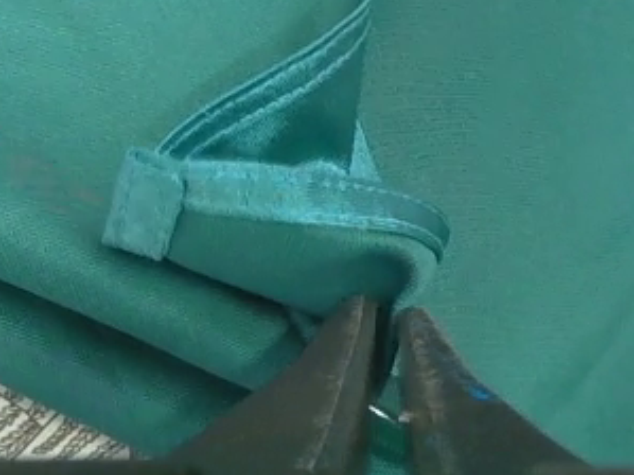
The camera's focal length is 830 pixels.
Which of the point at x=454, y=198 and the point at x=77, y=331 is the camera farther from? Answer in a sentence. Of the point at x=454, y=198 and the point at x=77, y=331, the one farther from the camera is the point at x=454, y=198.
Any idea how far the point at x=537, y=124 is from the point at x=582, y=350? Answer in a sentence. A straight line from the point at x=537, y=124 to the point at x=582, y=350 would be 58 millimetres long.
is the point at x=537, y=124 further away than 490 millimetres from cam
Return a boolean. false
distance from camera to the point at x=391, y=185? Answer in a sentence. Looking through the camera, the point at x=391, y=185 is about 189 millimetres away.
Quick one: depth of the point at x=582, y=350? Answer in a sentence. In camera coordinates, the point at x=582, y=350 has a depth of 204 millimetres.
